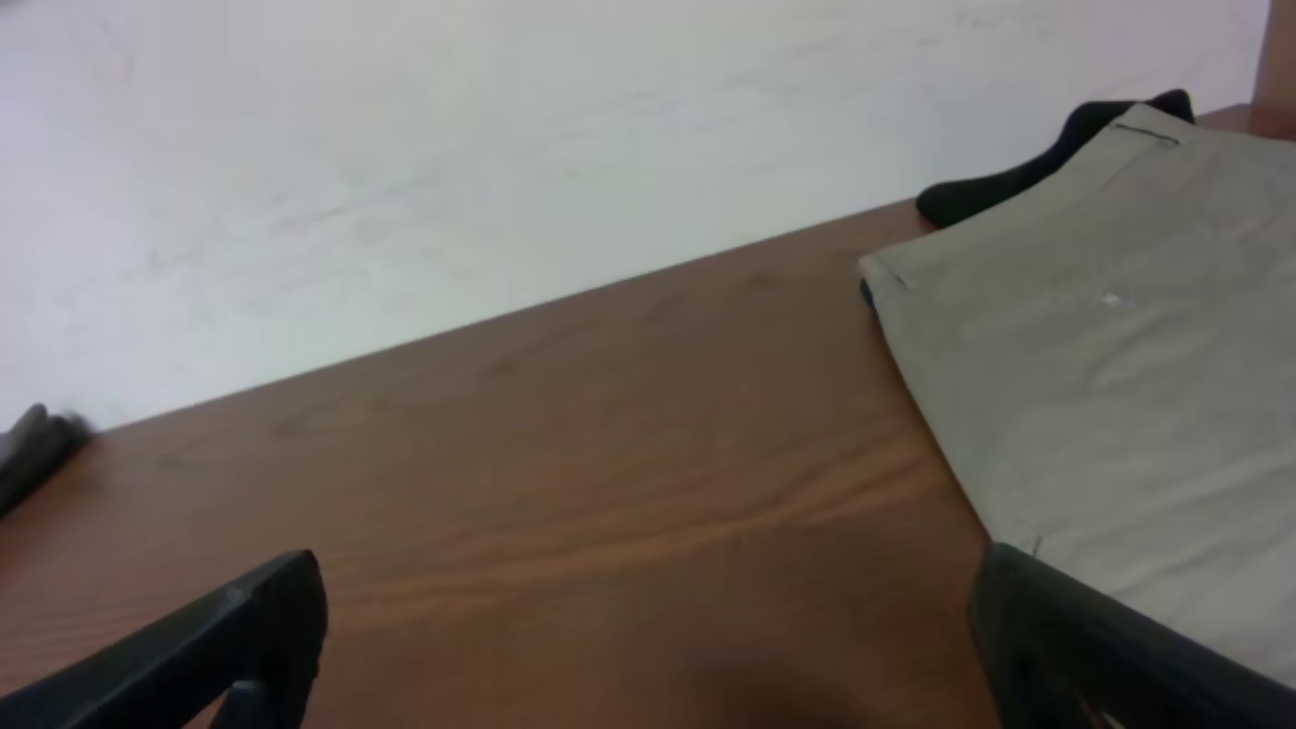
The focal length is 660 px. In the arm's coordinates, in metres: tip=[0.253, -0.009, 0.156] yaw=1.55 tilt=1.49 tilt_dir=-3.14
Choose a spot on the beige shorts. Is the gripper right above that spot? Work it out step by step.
Beige shorts: pixel (1135, 365)
Spot straight below the gripper: below the picture
Error right in the picture ≈ 0.185 m
Error up in the picture ≈ 0.184 m
Picture right, in the arm's axes = (cos(yaw), sin(yaw)) = (cos(1.55), sin(1.55)) = (0.021, 1.000)
Picture up, in the arm's axes = (-sin(yaw), cos(yaw)) = (-1.000, 0.021)
Move = error right * picture right + error up * picture up = 0.185 * (0.021, 1.000) + 0.184 * (-1.000, 0.021) = (-0.180, 0.189) m
Target = tip + move = (0.253, -0.009) + (-0.180, 0.189) = (0.073, 0.180) m
Length of the move = sqrt((-0.180)^2 + 0.189^2) = 0.261 m
Lined up (within 0.02 m)? 0.261 >= 0.02, so no
